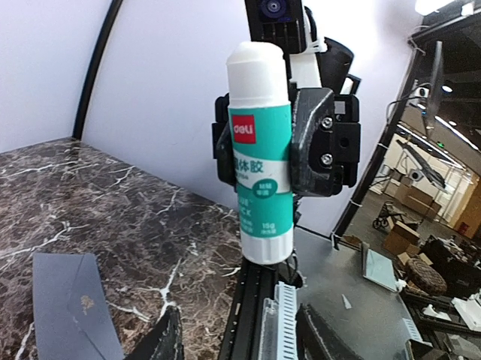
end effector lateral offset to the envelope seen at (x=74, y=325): Left: 8 in
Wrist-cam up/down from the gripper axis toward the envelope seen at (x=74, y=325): Down
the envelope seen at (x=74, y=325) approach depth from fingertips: 4 in
